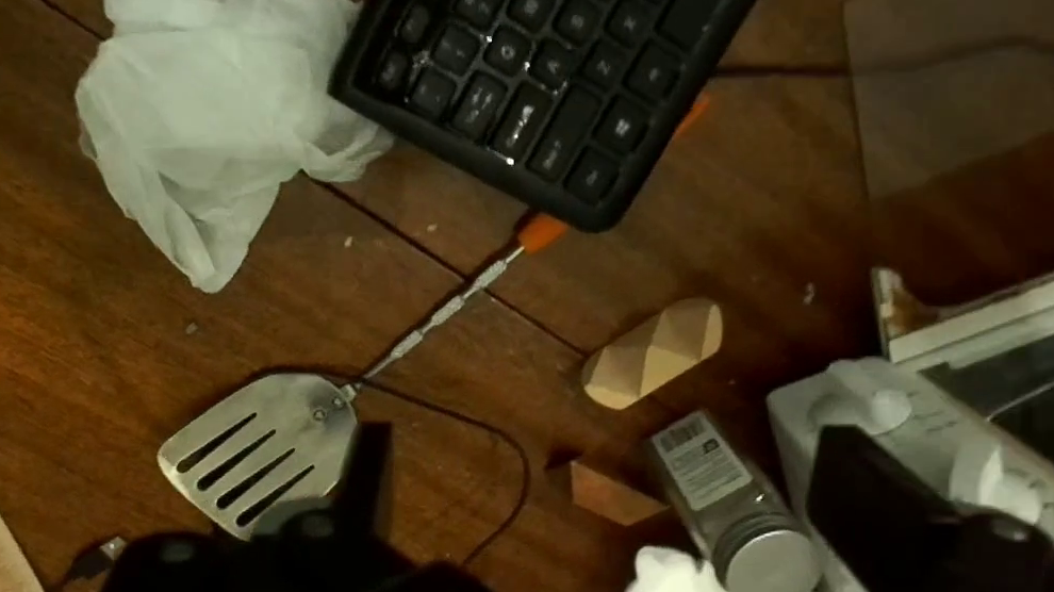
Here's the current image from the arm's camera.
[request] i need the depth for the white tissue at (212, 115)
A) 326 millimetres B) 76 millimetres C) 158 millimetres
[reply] A
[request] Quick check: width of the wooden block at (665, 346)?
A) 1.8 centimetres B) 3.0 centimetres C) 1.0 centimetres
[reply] B
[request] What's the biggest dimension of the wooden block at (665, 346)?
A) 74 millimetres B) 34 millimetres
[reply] A
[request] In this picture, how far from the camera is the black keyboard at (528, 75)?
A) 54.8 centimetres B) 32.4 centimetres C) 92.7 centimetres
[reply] B
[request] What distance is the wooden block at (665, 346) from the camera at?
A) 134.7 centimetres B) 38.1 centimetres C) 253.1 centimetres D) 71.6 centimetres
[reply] B
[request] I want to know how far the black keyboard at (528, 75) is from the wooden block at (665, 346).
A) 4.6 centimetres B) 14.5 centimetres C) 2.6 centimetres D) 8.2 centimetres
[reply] B
